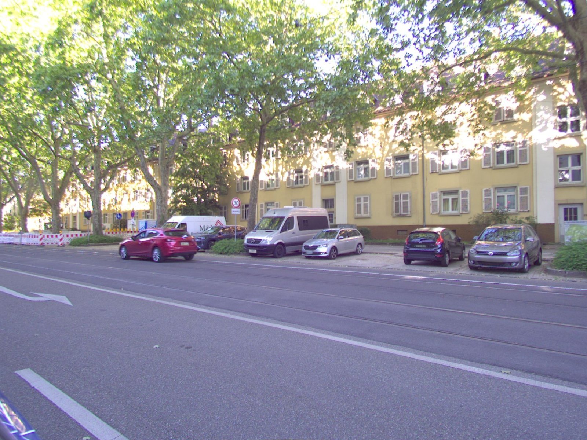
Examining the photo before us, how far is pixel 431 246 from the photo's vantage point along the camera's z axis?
45.9ft

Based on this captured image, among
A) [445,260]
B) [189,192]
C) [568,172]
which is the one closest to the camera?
[445,260]

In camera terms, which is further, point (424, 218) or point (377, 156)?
point (377, 156)

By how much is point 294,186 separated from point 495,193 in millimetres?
16973

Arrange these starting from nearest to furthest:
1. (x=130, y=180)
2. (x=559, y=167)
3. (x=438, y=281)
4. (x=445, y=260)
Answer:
(x=438, y=281) < (x=445, y=260) < (x=559, y=167) < (x=130, y=180)

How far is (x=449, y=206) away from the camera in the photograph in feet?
86.1

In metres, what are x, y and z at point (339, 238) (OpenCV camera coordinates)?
(2.25, 0.89, 18.04)

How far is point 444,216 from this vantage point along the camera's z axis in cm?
2630

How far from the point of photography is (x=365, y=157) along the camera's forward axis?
3017 centimetres

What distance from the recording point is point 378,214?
2944 cm

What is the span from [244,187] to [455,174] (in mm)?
21386

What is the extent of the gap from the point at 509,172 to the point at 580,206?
166 inches

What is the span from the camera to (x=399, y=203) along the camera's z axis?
1109 inches

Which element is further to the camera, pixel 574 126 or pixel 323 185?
pixel 323 185

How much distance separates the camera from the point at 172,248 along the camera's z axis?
14650 millimetres

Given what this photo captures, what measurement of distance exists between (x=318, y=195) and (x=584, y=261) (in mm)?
22829

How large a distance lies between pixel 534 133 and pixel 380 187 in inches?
419

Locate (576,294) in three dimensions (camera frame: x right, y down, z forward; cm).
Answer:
(574, 148, 751)

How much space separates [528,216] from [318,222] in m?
13.5

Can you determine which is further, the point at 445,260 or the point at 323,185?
the point at 323,185

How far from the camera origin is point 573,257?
11499 millimetres

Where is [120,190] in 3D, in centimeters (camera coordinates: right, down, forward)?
(-2587, -429, 5417)

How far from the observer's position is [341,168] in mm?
31446
